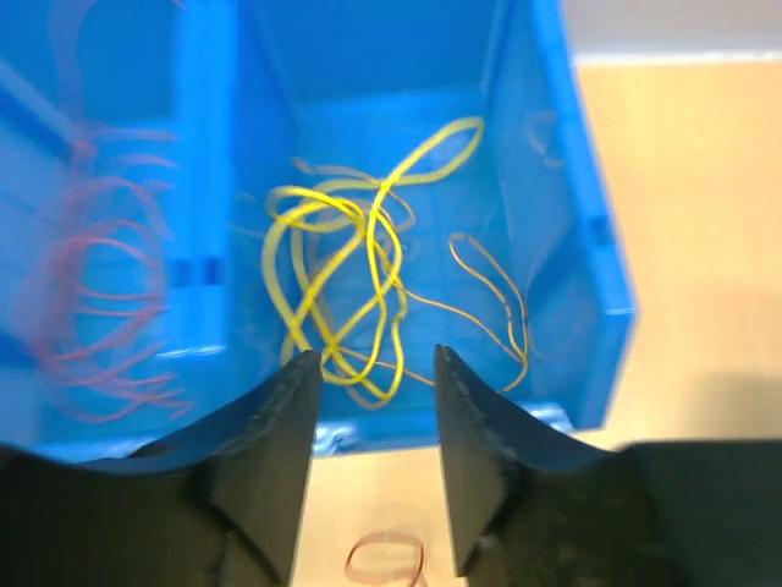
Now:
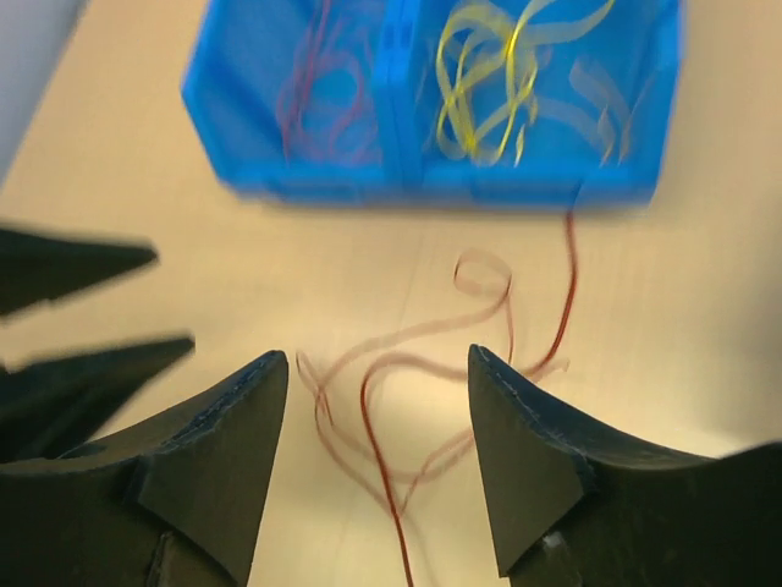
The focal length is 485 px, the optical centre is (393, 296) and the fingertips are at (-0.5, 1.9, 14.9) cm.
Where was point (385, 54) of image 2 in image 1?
[182, 296]
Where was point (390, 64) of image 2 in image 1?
[193, 319]
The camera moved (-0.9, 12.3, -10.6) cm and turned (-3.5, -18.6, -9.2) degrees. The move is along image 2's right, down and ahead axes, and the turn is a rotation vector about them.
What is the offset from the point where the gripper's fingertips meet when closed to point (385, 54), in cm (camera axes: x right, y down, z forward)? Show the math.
Same point in image 1: (182, 296)
Lens distortion: small
Corrected for the turn = (182, 296) rotated by (3.5, 18.6, 9.2) degrees = (355, 248)
Disparity in y = 248 − 54 = 194 px
Pixels from centre = 248 − 296 = -48 px
Depth = (focal length × move down − pixels from centre × move ahead) ÷ disparity = (485 × 12.3 − (-48) × (-10.6)) ÷ 194 = (5965.5 − 508.8) ÷ 194 = 5456.7 ÷ 194 = 28.1 cm
Right of the camera ≈ -0.5 cm
Down from the camera ≈ -14.2 cm
From the fingertips = (right, down, depth) − fingertips = (-0.5, -14.2, 28.1) − (-0.5, 1.9, 14.9) = (0.0, -16.1, 13.2) cm
Between the fingers? no
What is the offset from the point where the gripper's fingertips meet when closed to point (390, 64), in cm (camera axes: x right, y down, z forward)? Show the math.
Same point in image 1: (193, 319)
Lens distortion: small
Corrected for the turn = (193, 319) rotated by (3.5, 18.6, 9.2) degrees = (361, 271)
Disparity in y = 271 − 64 = 207 px
Pixels from centre = 271 − 296 = -25 px
Depth = (focal length × move down − pixels from centre × move ahead) ÷ disparity = (485 × 12.3 − (-25) × (-10.6)) ÷ 207 = (5965.5 − 265) ÷ 207 = 5700.5 ÷ 207 = 27.5 cm
Right of the camera = (x − centre x) × depth ÷ focal length = (390 − 393) × 27.5 ÷ 485 = -0.2 cm
Down from the camera = (y − centre y) × depth ÷ focal length = (64 − 296) × 27.5 ÷ 485 = -13.2 cm
From the fingertips = (right, down, depth) − fingertips = (-0.2, -13.2, 27.5) − (-0.5, 1.9, 14.9) = (0.3, -15.1, 12.6) cm
Between the fingers? no
